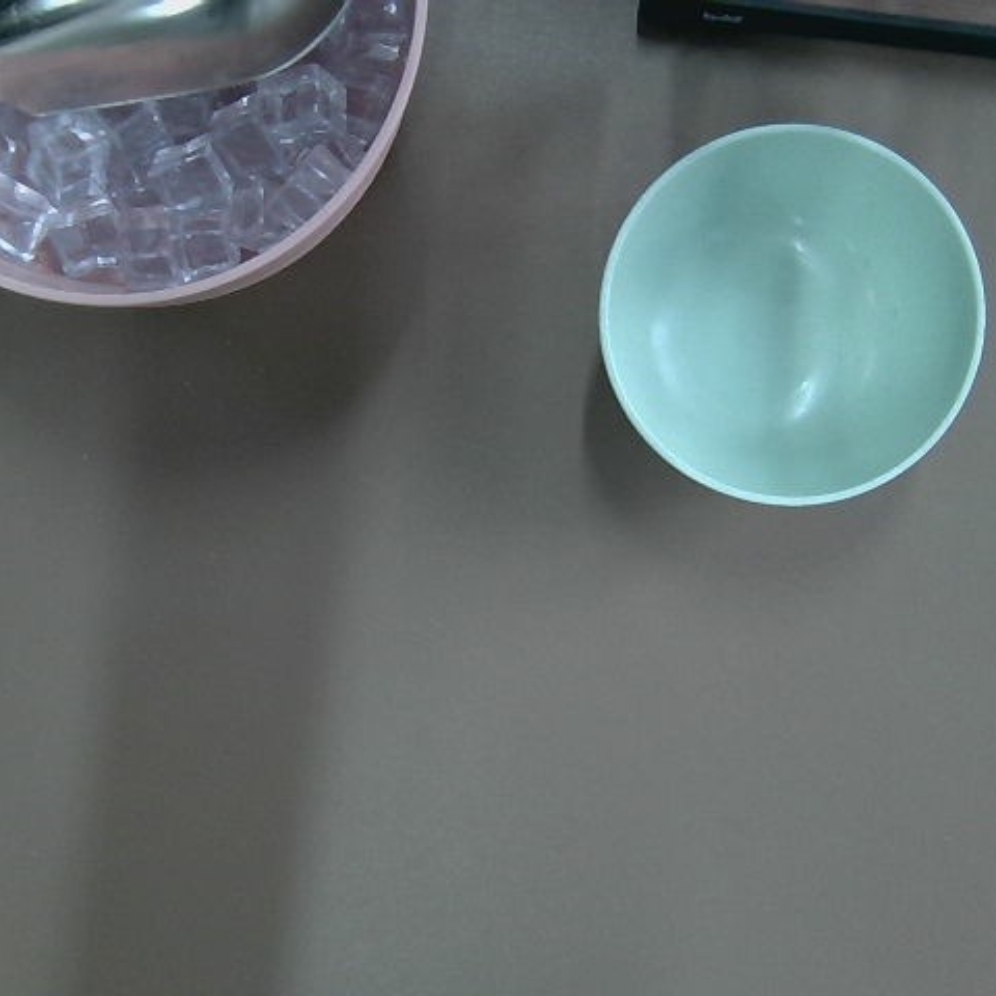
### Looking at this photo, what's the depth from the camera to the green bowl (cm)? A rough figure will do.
~39 centimeters

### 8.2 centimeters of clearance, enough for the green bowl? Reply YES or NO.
NO

